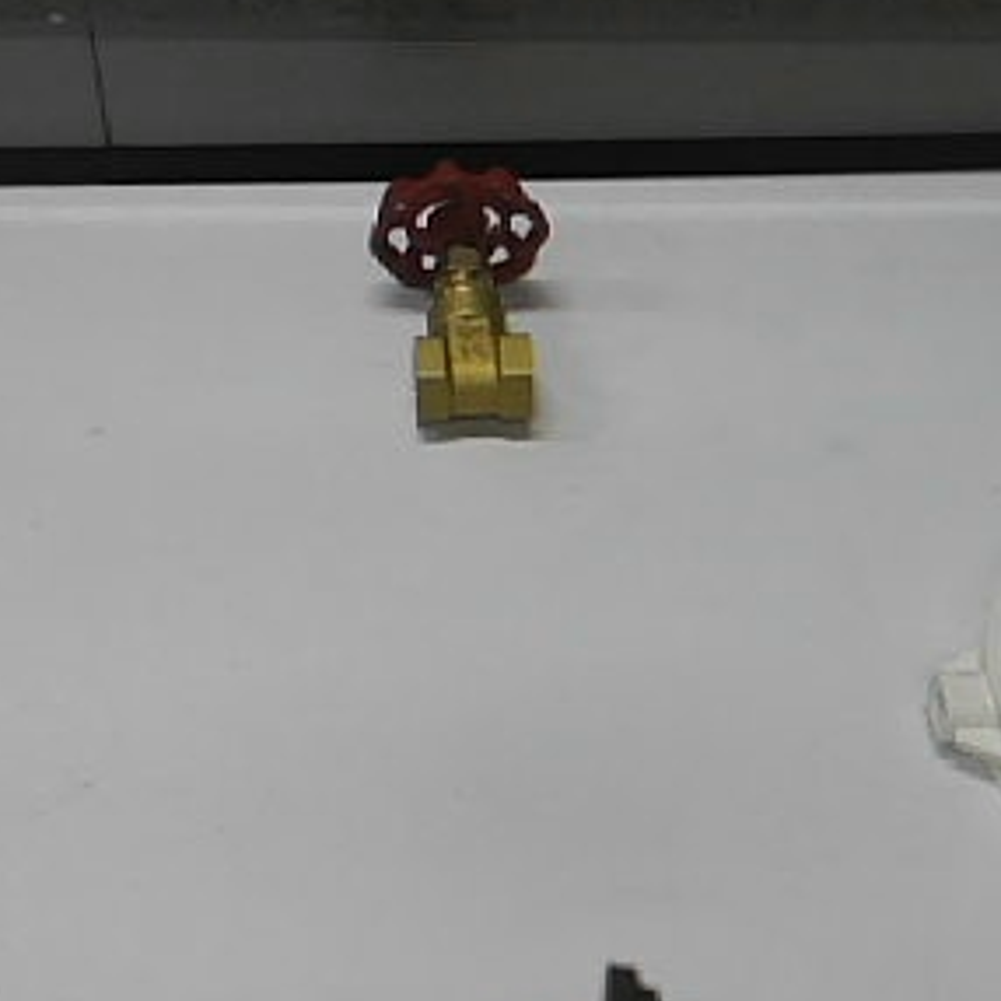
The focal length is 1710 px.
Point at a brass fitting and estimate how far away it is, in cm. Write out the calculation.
Pixel: (474, 362)
Edges: (428, 336), (523, 336)
Apparent size = 523 − 428 = 95 px
Actual size ≈ 2.7 cm
Depth = focal length × actual size ÷ apparent size = 1710 × 2.7 ÷ 95 = 48.6 cm
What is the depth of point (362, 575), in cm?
45.8
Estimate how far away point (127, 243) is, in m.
0.539
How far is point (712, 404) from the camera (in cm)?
51.0
